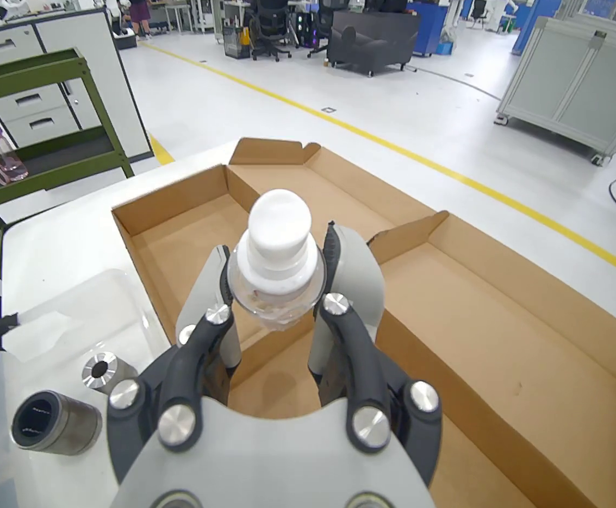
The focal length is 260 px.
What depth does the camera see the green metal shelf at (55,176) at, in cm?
81.4

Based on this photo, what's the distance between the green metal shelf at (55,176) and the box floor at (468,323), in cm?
125.6

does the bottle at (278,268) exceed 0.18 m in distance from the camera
No.

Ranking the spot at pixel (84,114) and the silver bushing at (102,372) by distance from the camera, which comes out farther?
spot at pixel (84,114)

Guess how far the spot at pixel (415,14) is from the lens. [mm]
2605

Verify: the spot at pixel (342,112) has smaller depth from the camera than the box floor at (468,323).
No.

